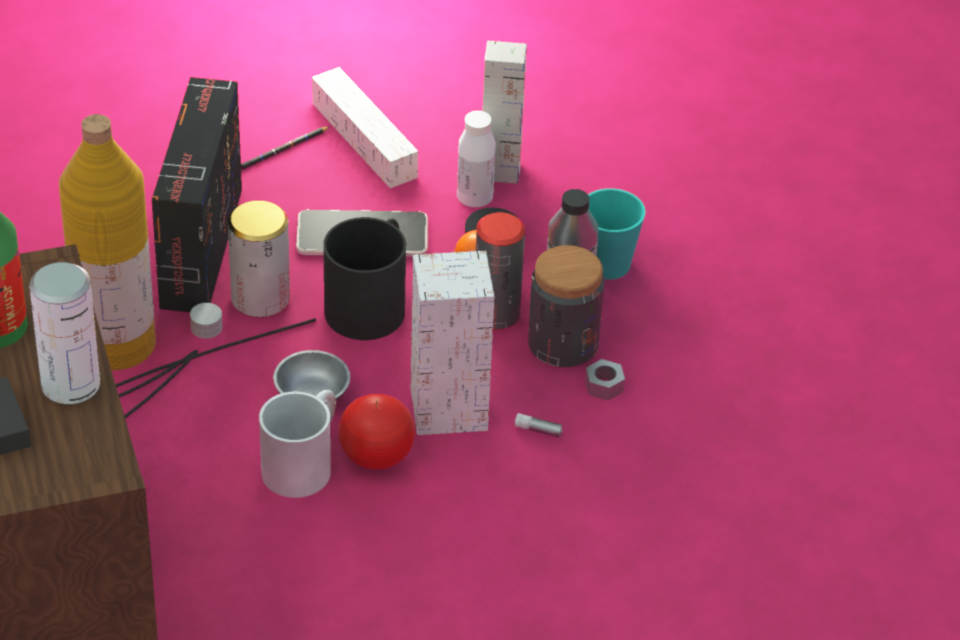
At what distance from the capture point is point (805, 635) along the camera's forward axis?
2612 millimetres

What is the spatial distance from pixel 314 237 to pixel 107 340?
305 millimetres

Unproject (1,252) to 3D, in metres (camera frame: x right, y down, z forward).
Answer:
(-0.431, -0.061, 2.356)

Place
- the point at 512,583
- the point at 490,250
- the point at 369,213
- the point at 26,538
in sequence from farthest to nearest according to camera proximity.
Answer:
the point at 369,213
the point at 490,250
the point at 512,583
the point at 26,538

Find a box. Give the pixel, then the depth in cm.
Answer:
(197, 194), 281.8 cm

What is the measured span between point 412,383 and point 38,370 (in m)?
0.526

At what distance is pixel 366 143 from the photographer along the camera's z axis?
121.94 inches

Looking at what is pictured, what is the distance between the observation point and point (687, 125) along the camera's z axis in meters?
3.188

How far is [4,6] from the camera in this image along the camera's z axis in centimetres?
331.7

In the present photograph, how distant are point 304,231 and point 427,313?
1.260 ft

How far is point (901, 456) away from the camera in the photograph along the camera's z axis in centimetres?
279.6

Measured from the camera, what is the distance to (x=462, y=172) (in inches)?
119.66

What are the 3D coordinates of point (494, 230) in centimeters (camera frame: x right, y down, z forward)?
(1.6, -9.7, 283.6)

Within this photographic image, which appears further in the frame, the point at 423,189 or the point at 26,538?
the point at 423,189

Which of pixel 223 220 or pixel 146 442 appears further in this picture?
pixel 223 220

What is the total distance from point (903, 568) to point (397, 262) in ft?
2.076

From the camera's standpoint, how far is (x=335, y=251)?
290.3 cm

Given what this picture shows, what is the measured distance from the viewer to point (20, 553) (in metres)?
2.318
